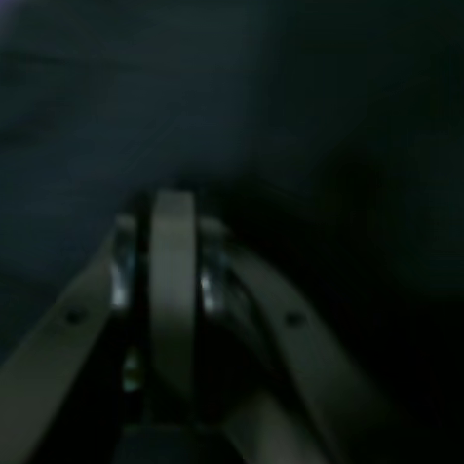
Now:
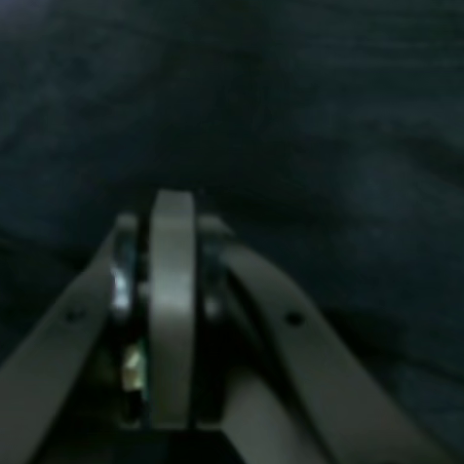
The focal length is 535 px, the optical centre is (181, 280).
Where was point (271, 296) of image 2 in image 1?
on the gripper
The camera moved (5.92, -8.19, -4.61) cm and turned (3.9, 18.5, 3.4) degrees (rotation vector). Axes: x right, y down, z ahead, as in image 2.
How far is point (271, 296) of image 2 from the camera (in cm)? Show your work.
Match in image 1: it moves with the camera, so can't triangulate
Depth by eye: about 9.0 cm
